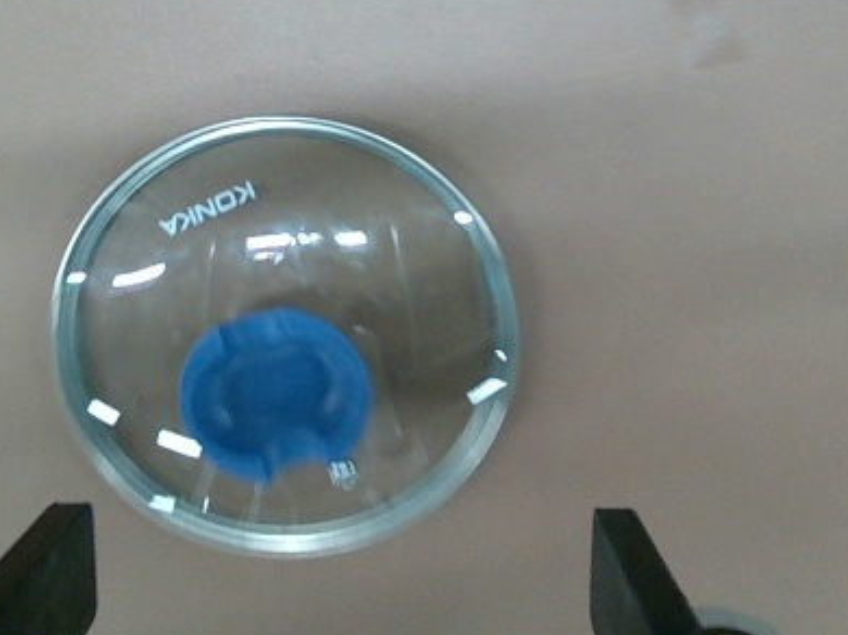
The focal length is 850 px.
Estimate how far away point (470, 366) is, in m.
0.314
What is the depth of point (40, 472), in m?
0.319
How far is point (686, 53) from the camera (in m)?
0.299
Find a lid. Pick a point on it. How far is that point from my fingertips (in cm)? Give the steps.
Where the fingertips would meet: pixel (347, 523), depth ~ 16.4 cm
Lid: pixel (290, 327), depth ~ 26.1 cm
Ahead = object depth - fingertip depth = 26.1 - 16.4 = 9.7 cm
Right of the fingertips ~ -2.4 cm
Down from the fingertips ~ -2.4 cm
Total distance = sqrt(ahead**2 + right**2 + down**2) = sqrt(9.7**2 + (-2.4)**2 + (-2.4)**2) = 10.3 cm
